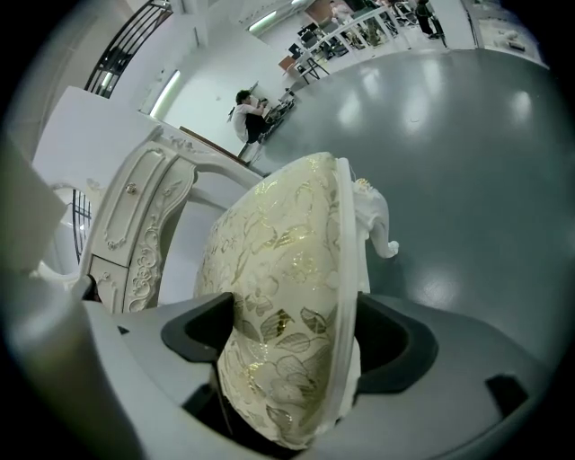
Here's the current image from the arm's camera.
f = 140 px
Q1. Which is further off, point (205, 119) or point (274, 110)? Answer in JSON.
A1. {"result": "point (205, 119)"}

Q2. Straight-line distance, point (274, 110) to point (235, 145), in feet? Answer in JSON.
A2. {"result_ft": 4.7}

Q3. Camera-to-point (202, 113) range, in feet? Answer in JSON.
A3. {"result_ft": 7.4}

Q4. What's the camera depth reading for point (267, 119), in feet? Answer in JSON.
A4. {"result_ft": 6.3}

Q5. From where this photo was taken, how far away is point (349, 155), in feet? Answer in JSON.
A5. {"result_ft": 2.1}

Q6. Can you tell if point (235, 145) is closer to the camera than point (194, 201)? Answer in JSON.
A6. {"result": false}

